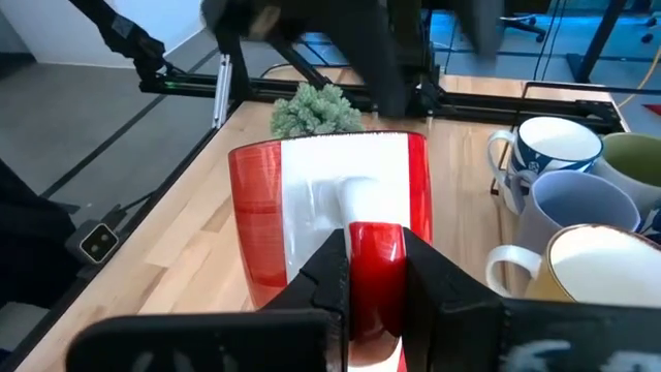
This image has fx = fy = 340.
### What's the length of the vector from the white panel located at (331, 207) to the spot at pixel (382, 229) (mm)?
28

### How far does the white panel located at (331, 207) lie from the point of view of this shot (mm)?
110

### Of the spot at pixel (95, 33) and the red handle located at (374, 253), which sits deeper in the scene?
spot at pixel (95, 33)

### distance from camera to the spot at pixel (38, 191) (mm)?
1905

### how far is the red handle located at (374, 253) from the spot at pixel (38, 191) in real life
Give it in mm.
2508

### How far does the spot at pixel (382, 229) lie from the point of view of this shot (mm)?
87

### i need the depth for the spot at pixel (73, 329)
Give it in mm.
406

